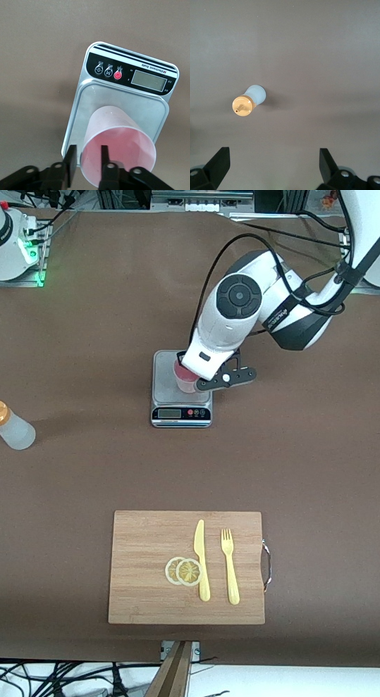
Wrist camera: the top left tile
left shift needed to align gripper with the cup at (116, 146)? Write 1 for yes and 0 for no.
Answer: 0
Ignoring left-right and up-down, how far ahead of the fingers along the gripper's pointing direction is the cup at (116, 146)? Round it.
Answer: 5 centimeters
